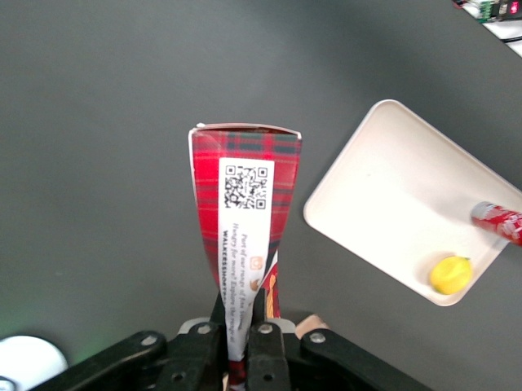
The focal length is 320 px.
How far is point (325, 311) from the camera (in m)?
0.641
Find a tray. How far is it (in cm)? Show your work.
Position in the image: (395, 197)
Opposite edges: (376, 266), (459, 147)
Apparent size = √((459 − 376)² + (266 − 147)²) = 145 px
Actual size ≈ 26.8 cm
Distance = focal length × actual size / apparent size = 320 × 26.8 / 145 = 59.1 cm
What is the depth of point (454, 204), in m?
0.598
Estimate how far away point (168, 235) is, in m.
0.590
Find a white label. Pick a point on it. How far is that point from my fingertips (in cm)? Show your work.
Where the fingertips would meet: at (239, 300), depth ≈ 16.3 cm
White label: at (245, 178), depth ≈ 11.6 cm
Ahead = object depth − fingertip depth = 11.6 − 16.3 = -4.7 cm
Right of the fingertips ≈ 0.6 cm
Down from the fingertips ≈ -6.0 cm
Distance = √(ahead² + right² + down²) = √((-4.7)² + 0.6² + (-6.0)²) = 7.6 cm
